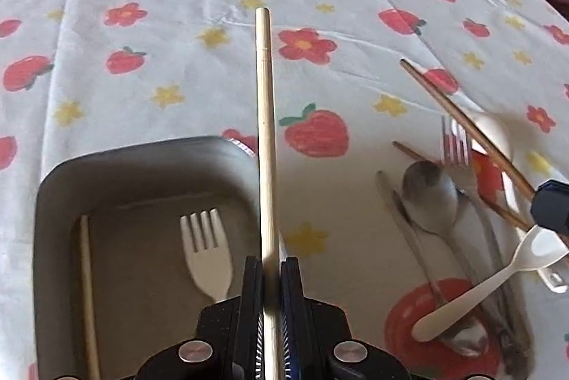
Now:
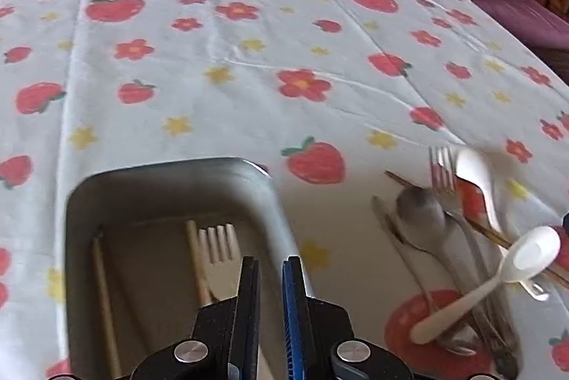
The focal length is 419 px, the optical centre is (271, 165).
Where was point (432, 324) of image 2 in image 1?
[438, 319]
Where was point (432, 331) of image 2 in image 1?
[437, 326]
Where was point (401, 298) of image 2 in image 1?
[405, 289]
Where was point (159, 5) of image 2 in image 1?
out of view
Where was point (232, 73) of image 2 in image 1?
[228, 35]
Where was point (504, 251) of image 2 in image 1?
[522, 235]
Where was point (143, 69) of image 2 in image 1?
[133, 36]
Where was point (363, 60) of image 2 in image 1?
[372, 17]
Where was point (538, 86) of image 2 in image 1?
[561, 46]
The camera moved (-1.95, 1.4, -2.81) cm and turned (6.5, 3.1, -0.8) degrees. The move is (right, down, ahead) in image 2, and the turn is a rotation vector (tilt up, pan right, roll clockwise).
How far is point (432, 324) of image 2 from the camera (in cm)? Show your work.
In image 1: (438, 319)
Lens distortion: too large to triangulate
Depth by eye ≈ 24.3 cm
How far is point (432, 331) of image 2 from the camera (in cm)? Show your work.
In image 1: (437, 326)
Lens distortion: too large to triangulate
Depth by eye ≈ 24.0 cm
